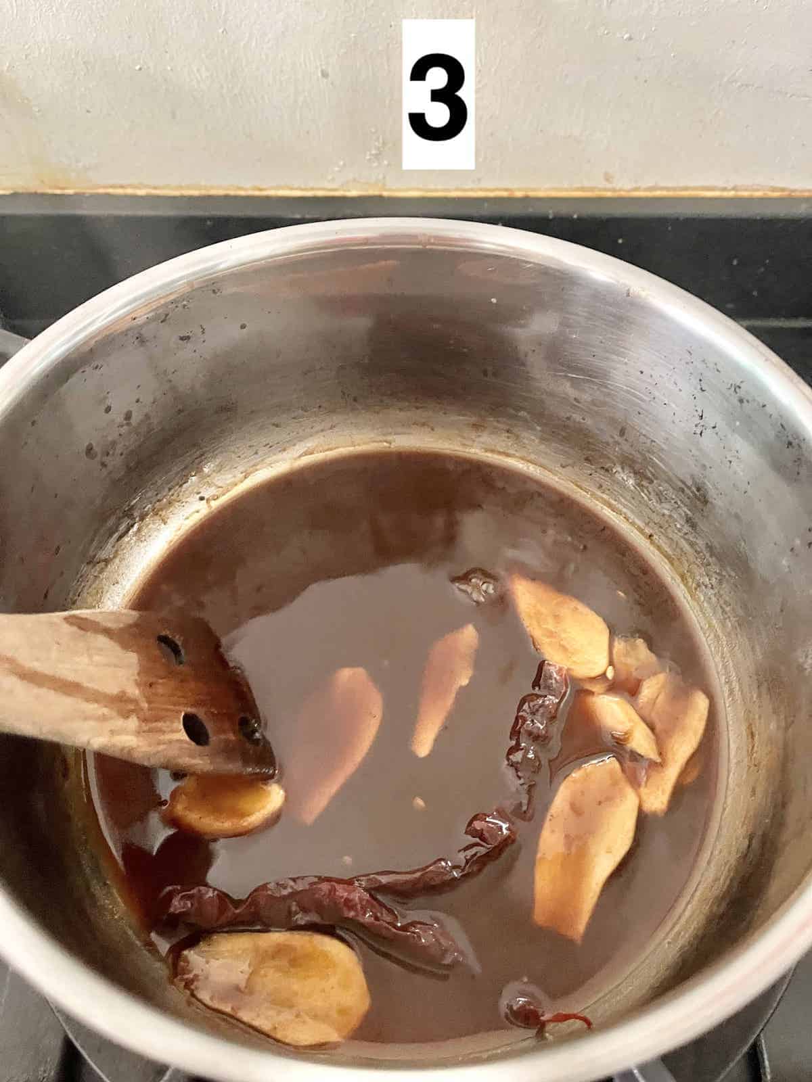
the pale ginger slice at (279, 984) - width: 0.024 m
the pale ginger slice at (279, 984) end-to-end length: 0.044 m
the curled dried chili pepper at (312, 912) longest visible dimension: 0.068 m
